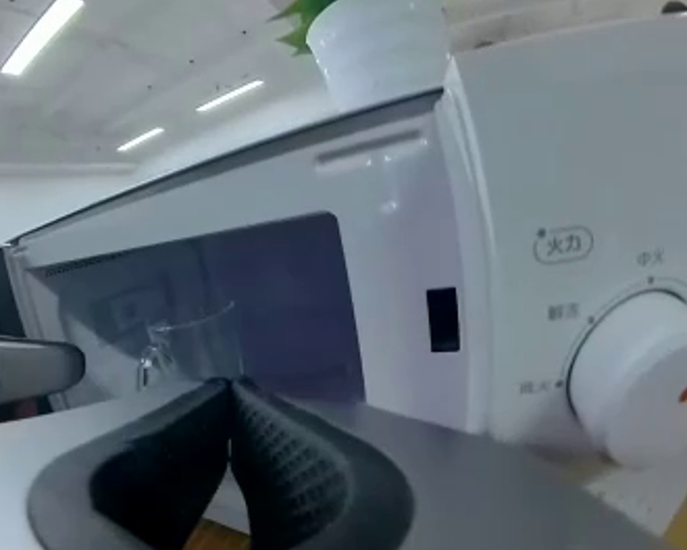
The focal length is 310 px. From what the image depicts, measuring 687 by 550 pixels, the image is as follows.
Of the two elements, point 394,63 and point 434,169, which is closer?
point 434,169

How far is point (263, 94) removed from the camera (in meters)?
5.476

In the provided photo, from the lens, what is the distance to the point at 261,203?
0.397 feet

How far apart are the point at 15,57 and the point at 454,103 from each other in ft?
11.658

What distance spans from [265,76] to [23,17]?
4320 millimetres

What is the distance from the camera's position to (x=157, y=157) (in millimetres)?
5859

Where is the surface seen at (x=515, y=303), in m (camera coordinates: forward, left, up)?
(0.103, -0.055, -0.010)

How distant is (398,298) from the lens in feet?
0.401

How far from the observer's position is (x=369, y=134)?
4.17 inches

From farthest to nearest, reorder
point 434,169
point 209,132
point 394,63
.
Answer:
point 209,132
point 394,63
point 434,169

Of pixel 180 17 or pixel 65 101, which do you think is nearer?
pixel 180 17

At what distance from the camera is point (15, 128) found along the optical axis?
3.241 metres

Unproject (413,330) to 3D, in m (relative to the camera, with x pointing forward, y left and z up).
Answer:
(0.124, -0.026, -0.020)

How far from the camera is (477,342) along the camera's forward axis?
11.6cm

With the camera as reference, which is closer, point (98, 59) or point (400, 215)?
point (400, 215)

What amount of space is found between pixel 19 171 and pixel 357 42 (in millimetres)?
7023

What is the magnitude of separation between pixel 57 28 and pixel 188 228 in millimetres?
3120

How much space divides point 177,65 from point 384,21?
570.9 cm

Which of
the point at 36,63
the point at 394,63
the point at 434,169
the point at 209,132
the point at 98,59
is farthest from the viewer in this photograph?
the point at 209,132

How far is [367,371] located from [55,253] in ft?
0.748

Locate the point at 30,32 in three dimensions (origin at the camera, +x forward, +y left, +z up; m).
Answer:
(1.194, 2.360, 1.939)

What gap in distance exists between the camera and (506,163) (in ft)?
0.307

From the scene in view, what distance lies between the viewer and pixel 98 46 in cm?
267.6
